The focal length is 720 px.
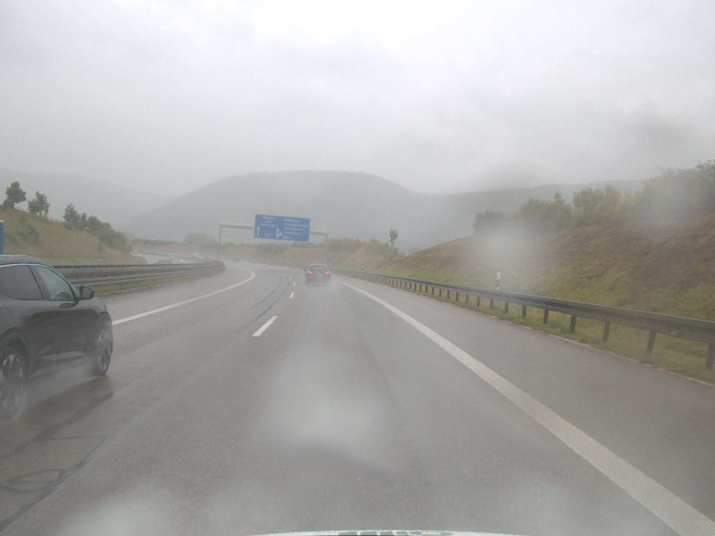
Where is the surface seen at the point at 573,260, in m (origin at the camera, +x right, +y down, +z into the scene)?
(9.77, -0.34, 32.70)

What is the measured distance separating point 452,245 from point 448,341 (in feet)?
176

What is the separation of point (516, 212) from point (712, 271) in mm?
32551

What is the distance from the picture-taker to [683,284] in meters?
20.3

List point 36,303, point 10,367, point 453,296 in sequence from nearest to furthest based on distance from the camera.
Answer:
1. point 10,367
2. point 36,303
3. point 453,296

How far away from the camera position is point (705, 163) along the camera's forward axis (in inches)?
1176

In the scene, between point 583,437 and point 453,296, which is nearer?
point 583,437

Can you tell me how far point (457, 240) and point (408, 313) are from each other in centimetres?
4883

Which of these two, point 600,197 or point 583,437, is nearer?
point 583,437

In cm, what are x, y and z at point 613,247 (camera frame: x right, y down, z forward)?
(1082, -84, 3052)

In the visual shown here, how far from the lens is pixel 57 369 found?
7.73 metres

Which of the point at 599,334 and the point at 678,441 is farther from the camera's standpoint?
the point at 599,334

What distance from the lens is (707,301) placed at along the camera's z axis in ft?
59.1

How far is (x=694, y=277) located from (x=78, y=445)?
18.7 meters

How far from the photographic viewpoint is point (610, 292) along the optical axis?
24.4m

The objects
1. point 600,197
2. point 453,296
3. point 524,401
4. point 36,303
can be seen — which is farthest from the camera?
point 600,197

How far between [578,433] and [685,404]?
208 centimetres

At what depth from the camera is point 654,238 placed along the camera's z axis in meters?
27.3

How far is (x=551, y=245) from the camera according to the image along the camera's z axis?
3891 cm

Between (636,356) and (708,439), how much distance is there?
253 inches

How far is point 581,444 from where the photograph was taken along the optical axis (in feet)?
20.1

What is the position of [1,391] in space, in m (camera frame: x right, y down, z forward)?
(-3.15, 1.04, 6.38)

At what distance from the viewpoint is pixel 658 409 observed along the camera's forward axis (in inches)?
303
